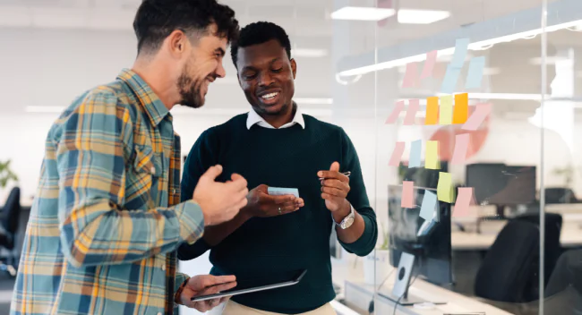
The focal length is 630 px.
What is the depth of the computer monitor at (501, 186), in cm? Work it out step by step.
Edge pixels: (465, 183), (535, 184)
True size ≈ 24.1 cm
Size in the image = √((535 - 465)² + (184 - 183)²) = 70 px
Distance = focal length × true size / size in the image = 630 × 24.1 / 70 = 216.9 cm
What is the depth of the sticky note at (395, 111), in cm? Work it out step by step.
Edge pixels: (403, 100), (389, 123)
True size ≈ 12.9 cm
Size in the image = √((403 - 389)² + (123 - 100)²) = 27 px
Distance = focal length × true size / size in the image = 630 × 12.9 / 27 = 301.0 cm
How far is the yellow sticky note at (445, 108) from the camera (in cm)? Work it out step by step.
Edge pixels: (446, 95), (445, 124)
True size ≈ 11.7 cm
Size in the image = √((446 - 445)² + (124 - 95)²) = 29 px
Distance = focal length × true size / size in the image = 630 × 11.7 / 29 = 254.2 cm
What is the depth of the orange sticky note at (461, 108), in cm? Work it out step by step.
Edge pixels: (462, 92), (460, 123)
True size ≈ 11.6 cm
Size in the image = √((462 - 460)² + (123 - 92)²) = 31 px
Distance = focal length × true size / size in the image = 630 × 11.6 / 31 = 235.7 cm
